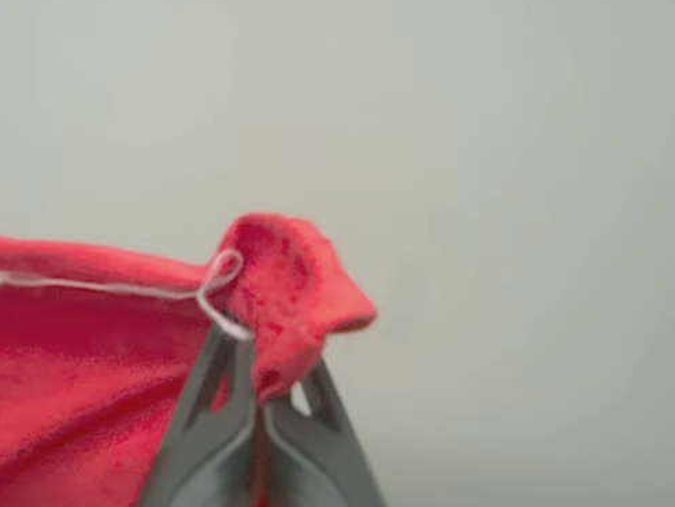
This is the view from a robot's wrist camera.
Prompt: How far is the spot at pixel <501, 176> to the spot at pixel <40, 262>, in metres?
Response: 0.494 m

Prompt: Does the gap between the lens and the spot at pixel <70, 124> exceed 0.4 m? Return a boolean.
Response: True

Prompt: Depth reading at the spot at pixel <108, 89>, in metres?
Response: 0.570 m

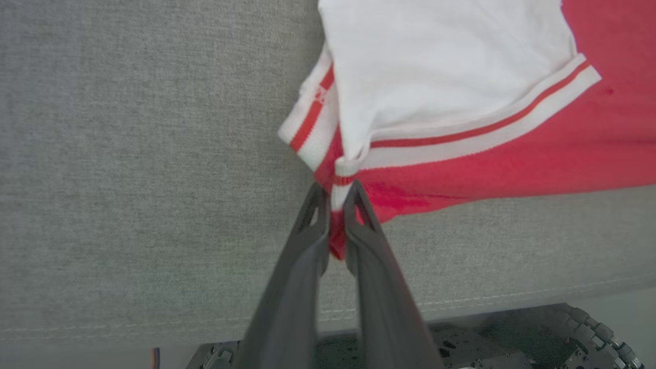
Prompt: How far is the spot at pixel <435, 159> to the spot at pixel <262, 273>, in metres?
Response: 0.098 m

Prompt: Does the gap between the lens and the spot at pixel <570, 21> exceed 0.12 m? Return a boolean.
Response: True

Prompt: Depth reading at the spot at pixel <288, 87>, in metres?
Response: 0.130 m

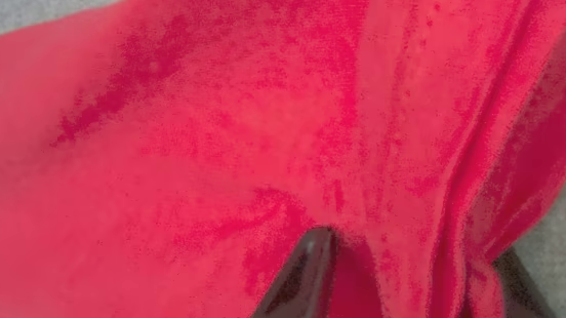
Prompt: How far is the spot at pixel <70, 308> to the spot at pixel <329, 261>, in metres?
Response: 0.100 m

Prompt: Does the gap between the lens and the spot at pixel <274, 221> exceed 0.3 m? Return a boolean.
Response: False

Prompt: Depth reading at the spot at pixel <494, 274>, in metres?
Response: 0.081 m

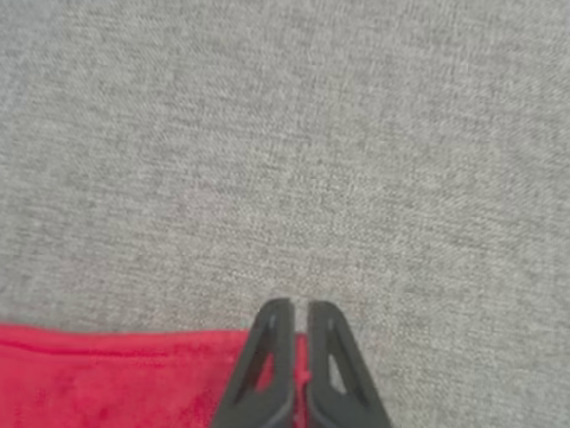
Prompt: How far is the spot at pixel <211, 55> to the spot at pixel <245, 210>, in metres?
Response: 0.042 m

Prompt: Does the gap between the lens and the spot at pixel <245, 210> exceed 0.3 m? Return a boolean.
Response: False

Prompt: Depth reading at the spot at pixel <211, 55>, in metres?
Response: 0.149 m

